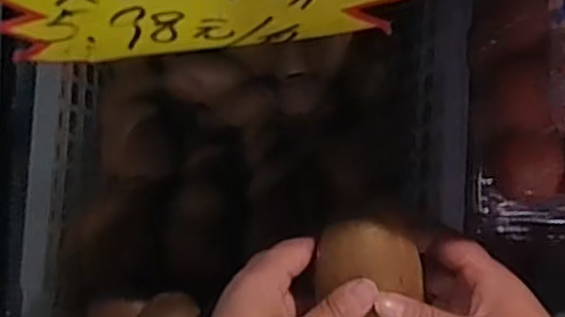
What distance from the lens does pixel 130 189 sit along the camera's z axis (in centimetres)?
51.6

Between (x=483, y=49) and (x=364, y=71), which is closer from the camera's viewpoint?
(x=483, y=49)

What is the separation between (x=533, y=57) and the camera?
21.46 inches

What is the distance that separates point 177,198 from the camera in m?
0.501

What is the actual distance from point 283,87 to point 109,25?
15.04 inches

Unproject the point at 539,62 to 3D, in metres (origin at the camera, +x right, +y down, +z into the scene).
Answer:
(0.197, -0.074, 0.544)

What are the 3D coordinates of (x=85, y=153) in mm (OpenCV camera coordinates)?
(-167, -4, 579)

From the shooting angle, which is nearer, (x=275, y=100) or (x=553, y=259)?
(x=553, y=259)

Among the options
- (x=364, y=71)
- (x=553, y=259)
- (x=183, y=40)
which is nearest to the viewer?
(x=183, y=40)

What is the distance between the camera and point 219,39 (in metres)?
0.276

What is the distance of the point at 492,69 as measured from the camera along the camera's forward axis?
558 millimetres

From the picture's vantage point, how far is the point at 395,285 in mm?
371

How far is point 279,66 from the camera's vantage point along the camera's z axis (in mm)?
655

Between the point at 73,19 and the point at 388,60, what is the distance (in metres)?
0.403

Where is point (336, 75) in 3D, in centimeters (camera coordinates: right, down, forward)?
(4.9, -7.6, 63.6)

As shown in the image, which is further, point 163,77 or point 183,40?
point 163,77

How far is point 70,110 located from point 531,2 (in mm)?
368

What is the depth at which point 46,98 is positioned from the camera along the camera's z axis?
0.505 metres

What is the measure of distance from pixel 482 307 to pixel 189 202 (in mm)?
212

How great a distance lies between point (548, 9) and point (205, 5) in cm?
37.3

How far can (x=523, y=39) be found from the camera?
0.546 metres

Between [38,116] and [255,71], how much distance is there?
223 millimetres

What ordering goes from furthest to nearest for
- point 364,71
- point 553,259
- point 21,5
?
point 364,71
point 553,259
point 21,5
